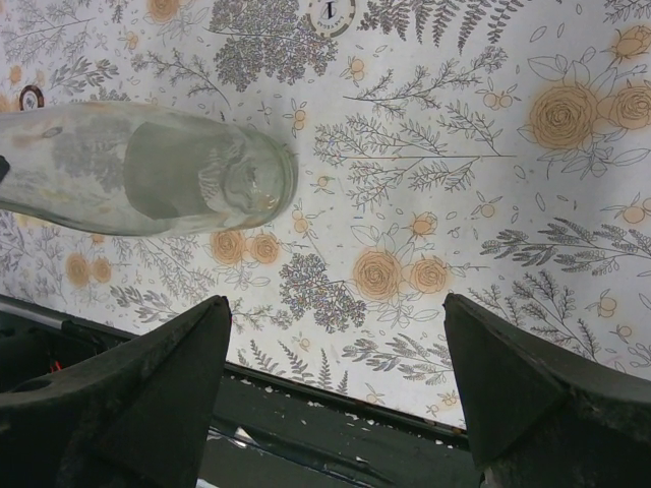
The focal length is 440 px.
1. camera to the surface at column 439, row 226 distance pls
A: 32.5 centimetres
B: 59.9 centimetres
A: 32.5 centimetres
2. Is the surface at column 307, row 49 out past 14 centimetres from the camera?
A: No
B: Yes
B: Yes
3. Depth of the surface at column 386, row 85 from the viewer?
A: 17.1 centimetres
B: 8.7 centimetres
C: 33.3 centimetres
C: 33.3 centimetres
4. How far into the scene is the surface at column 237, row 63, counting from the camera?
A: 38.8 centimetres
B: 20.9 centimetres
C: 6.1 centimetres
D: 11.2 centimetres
A: 38.8 centimetres
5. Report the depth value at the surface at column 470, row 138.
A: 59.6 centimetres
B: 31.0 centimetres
B: 31.0 centimetres
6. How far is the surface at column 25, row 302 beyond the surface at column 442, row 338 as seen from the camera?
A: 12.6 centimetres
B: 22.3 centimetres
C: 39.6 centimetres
B: 22.3 centimetres
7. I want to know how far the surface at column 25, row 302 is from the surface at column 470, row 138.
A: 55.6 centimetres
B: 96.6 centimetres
A: 55.6 centimetres
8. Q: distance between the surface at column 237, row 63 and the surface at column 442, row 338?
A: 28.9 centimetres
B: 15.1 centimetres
A: 28.9 centimetres
